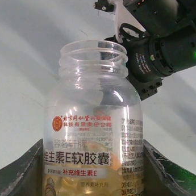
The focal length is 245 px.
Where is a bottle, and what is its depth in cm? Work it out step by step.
Location: (95, 120)
Opposite edges: (43, 146), (143, 145)
Size in pixels = √((143 − 43)² + (146 − 145)²) = 100 px
Actual size ≈ 4.7 cm
Distance = focal length × actual size / size in pixels = 245 × 4.7 / 100 = 11.5 cm
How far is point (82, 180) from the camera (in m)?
0.101
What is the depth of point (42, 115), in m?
0.407
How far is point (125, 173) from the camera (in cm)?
10.6
